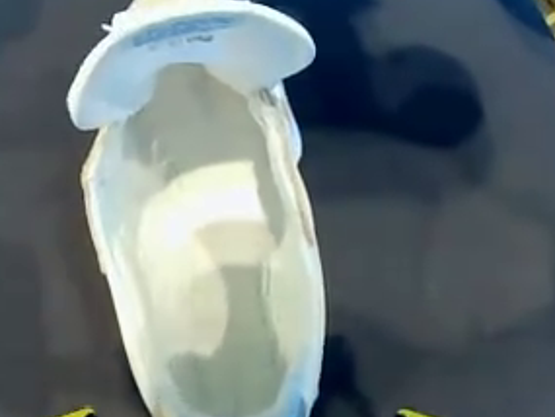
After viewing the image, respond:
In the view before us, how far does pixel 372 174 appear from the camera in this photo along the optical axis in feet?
0.89

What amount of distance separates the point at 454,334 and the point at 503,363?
49mm

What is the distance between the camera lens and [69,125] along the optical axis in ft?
0.85

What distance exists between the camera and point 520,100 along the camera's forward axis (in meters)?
0.31

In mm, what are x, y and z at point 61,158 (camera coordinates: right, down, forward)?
(-146, -38, 253)

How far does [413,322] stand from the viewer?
247 mm

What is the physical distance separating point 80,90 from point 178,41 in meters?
0.04

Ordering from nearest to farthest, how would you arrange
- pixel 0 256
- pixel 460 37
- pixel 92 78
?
pixel 92 78 → pixel 0 256 → pixel 460 37

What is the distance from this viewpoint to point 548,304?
0.26 m

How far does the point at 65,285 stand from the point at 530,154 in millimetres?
360

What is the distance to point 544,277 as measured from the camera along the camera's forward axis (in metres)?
0.27

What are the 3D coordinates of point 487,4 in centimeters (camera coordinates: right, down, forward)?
(21.0, -20.8, 33.7)

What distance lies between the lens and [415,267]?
25.7cm

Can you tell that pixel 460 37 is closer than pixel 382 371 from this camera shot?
No

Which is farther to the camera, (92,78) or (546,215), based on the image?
(546,215)

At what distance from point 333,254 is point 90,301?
0.15m

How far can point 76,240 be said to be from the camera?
23.9 centimetres
